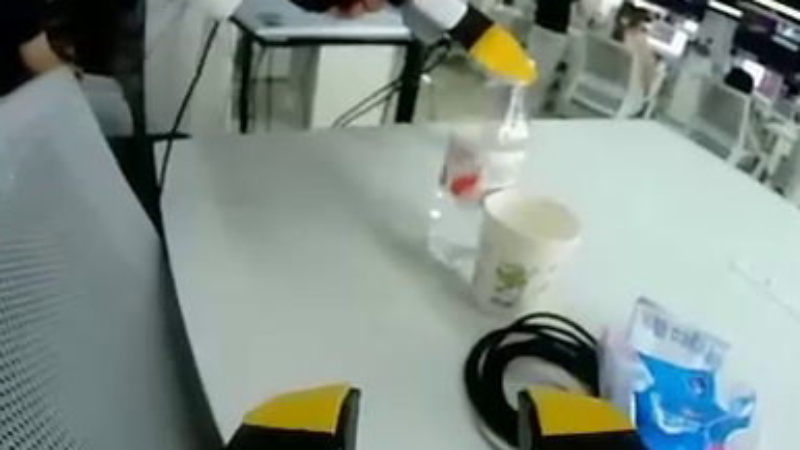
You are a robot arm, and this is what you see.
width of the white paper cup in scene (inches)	2.3
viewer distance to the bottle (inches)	12.4
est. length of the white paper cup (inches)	3.5
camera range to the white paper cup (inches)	11.1
